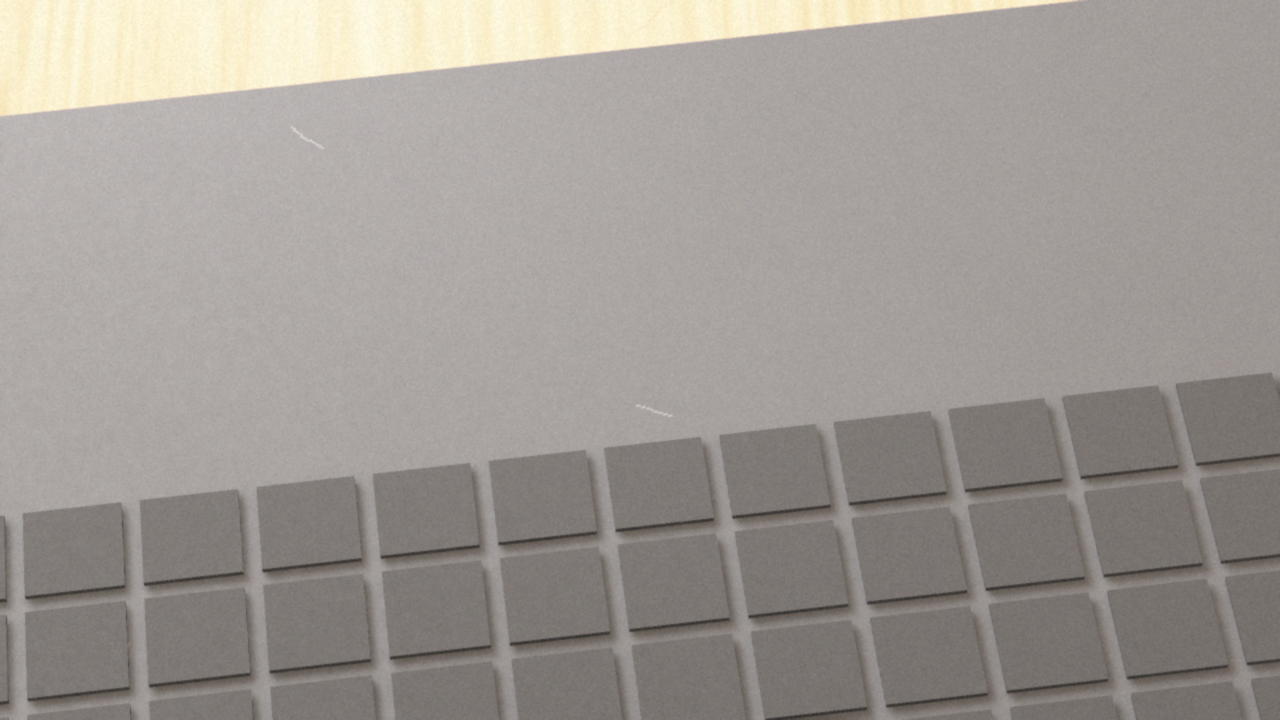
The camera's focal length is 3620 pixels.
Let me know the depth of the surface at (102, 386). 603mm
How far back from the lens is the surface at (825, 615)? 573mm
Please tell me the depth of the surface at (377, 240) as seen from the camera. 619mm
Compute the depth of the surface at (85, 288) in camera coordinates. 615mm
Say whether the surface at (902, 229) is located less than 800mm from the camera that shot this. yes
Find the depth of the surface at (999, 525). 581mm
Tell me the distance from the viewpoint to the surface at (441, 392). 600mm
